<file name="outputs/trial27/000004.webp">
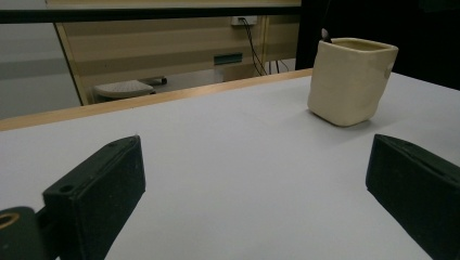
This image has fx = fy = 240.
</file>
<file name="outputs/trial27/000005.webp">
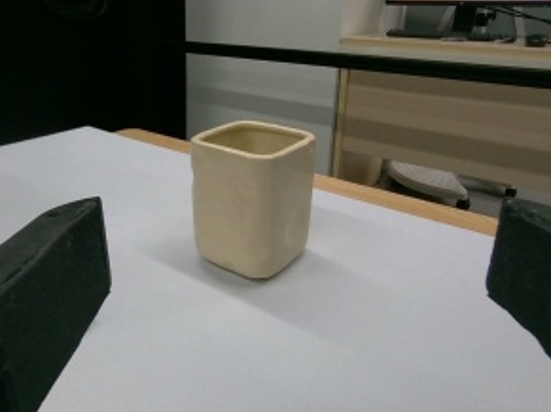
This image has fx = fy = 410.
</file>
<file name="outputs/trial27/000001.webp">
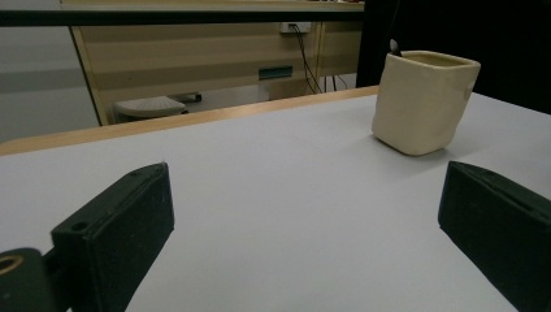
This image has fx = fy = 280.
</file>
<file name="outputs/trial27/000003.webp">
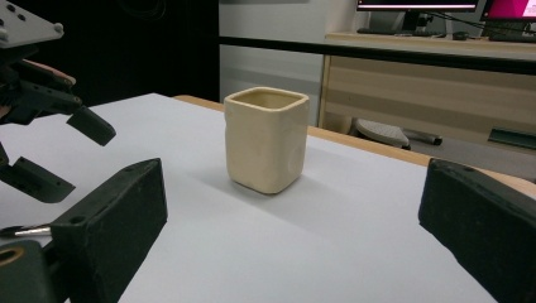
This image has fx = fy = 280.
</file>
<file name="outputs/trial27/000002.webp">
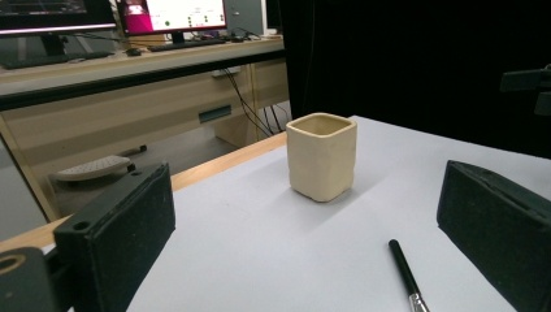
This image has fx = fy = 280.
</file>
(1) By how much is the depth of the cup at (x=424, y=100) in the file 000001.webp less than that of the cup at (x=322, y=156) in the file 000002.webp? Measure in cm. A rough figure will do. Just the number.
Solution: 7
